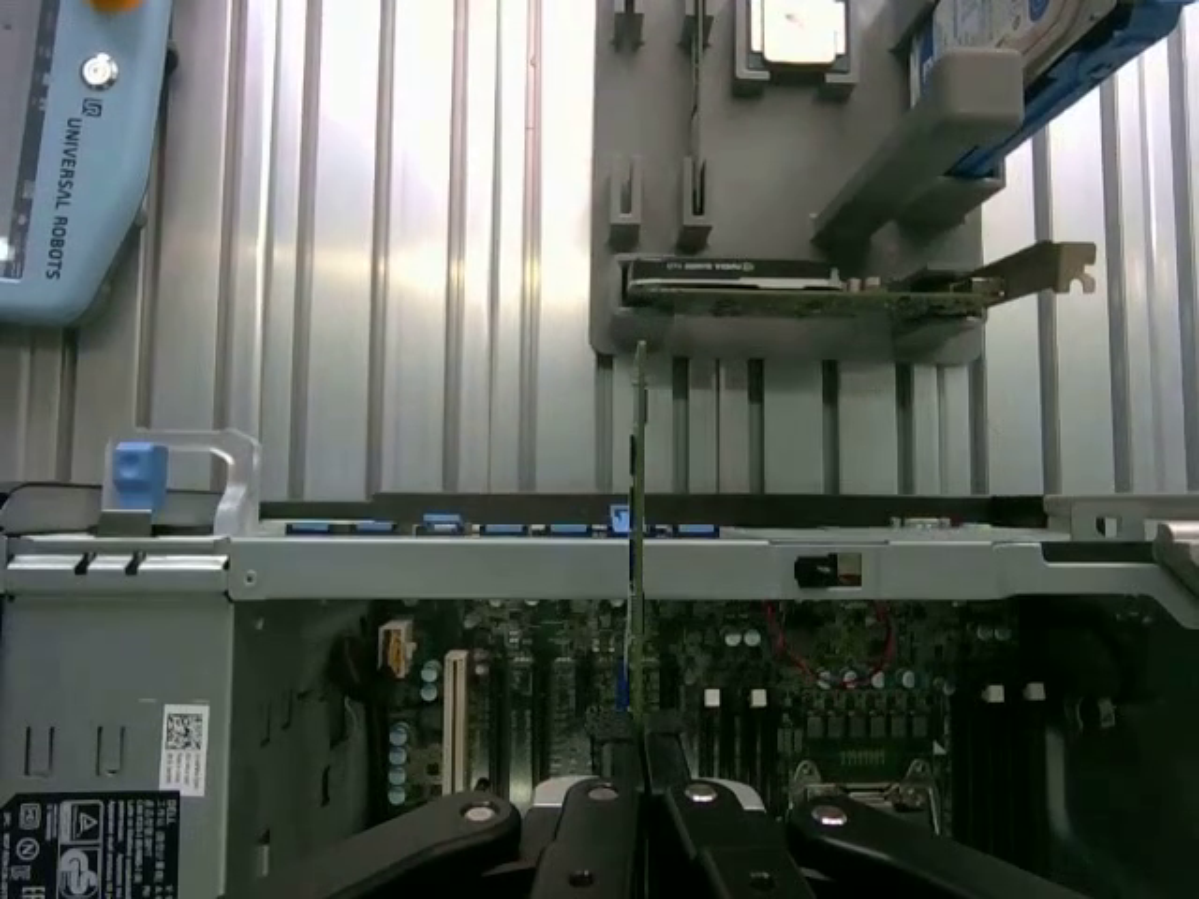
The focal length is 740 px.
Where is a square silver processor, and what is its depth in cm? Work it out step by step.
Location: (797, 32)
Edge pixels: (752, 32), (845, 32)
Size in the image = 845 - 752 = 93 px
Physical size: about 4.9 cm
Distance from the camera = focal length * physical size / size in the image = 740 * 4.9 / 93 = 39.0 cm
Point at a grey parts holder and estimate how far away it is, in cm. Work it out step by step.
Location: (718, 173)
Edge pixels: (595, 175), (1003, 183)
Size in the image = sqrt((1003 - 595)^2 + (183 - 175)^2) = 408 px
Physical size: about 20.2 cm
Distance from the camera = focal length * physical size / size in the image = 740 * 20.2 / 408 = 36.6 cm
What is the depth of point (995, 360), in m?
0.39
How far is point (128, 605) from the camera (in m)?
0.21
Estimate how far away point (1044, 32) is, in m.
0.28
